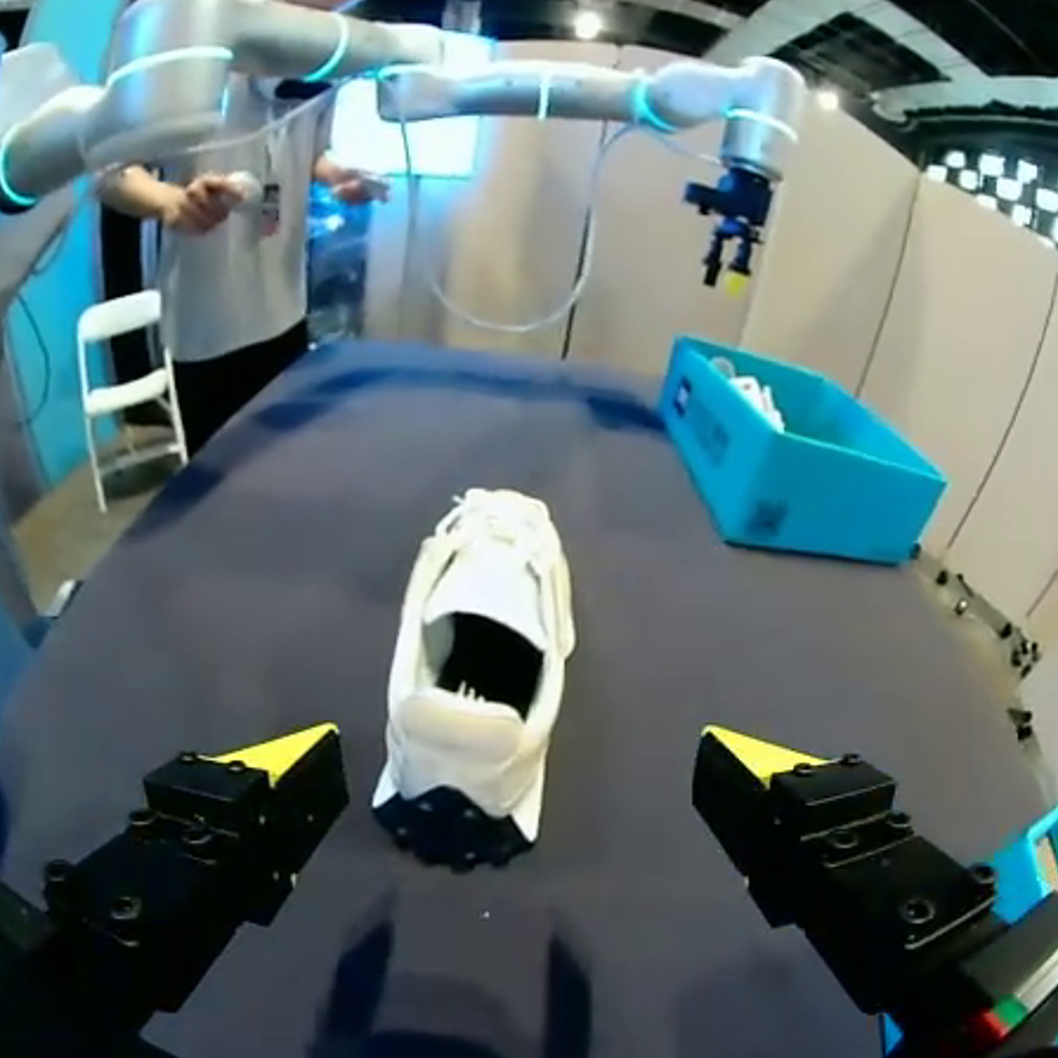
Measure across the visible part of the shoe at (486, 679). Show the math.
Actual span ≈ 8.4 cm
Edge pixels: (392, 661), (559, 693)
Span in pixels = sqrt((559 - 392)^2 + (693 - 661)^2) = 170 px
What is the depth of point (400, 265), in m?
1.864
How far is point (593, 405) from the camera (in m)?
0.774
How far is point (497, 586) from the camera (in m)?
0.264
